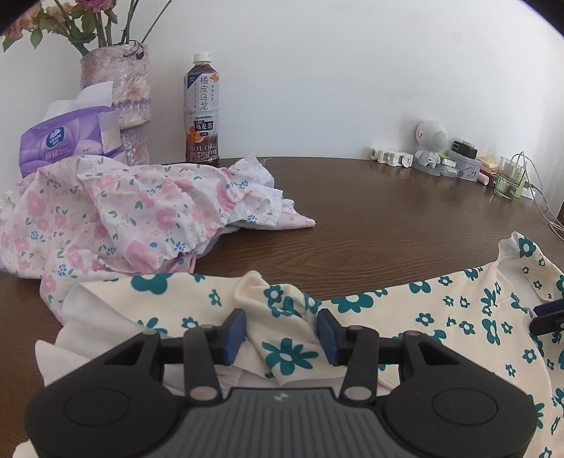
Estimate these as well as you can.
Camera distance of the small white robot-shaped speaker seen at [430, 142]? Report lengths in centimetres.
around 51.9cm
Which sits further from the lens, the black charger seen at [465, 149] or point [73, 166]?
the black charger seen at [465, 149]
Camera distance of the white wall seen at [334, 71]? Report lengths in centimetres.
around 44.3cm
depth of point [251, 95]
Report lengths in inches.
around 17.4in
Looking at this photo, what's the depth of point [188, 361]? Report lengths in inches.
around 2.9in
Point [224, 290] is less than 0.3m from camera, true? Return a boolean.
true
